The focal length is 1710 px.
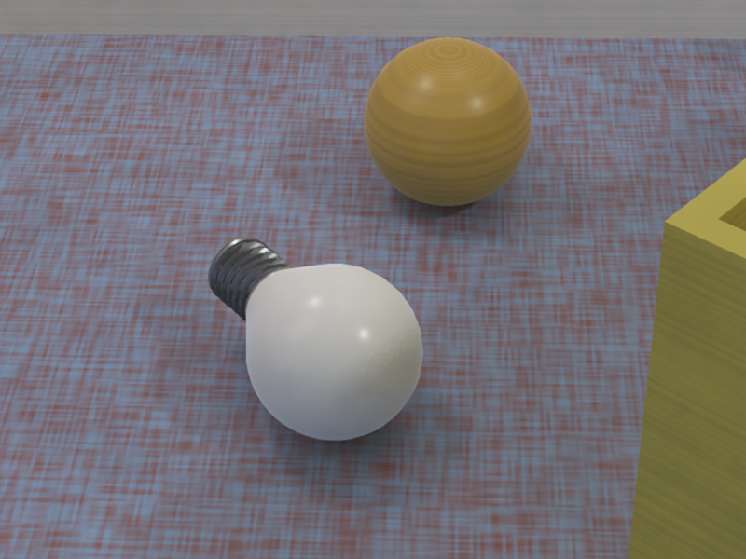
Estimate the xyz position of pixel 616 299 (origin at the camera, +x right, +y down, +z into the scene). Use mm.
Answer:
(92, 8, 641)

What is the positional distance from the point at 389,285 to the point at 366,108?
125 mm

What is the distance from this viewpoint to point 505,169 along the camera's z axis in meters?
0.663

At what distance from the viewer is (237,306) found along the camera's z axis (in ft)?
1.955

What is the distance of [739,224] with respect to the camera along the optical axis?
0.403 meters

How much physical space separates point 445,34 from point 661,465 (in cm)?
72.4

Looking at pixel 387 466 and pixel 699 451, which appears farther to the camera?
pixel 387 466

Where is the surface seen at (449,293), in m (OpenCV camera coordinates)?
(0.029, 0.005, 0.646)

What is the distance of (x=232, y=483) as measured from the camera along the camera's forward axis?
56.8 centimetres

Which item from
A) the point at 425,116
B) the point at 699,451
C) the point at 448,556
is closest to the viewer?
the point at 699,451

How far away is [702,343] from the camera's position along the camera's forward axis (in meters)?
0.403

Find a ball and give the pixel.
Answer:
(448, 121)

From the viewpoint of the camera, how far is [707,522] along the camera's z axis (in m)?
0.432

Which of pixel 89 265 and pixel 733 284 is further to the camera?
pixel 89 265

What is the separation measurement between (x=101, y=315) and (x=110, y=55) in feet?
0.631

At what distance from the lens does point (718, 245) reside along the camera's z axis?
38.5 cm

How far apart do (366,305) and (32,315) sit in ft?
0.504

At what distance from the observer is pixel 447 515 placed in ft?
1.819
